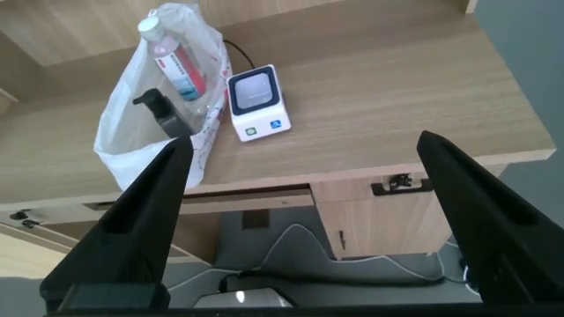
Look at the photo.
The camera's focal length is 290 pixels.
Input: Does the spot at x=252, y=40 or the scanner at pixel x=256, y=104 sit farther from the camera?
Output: the spot at x=252, y=40
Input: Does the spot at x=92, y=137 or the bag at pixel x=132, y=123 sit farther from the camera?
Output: the spot at x=92, y=137
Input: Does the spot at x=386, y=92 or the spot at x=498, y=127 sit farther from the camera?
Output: the spot at x=386, y=92
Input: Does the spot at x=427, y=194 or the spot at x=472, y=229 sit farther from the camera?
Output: the spot at x=427, y=194
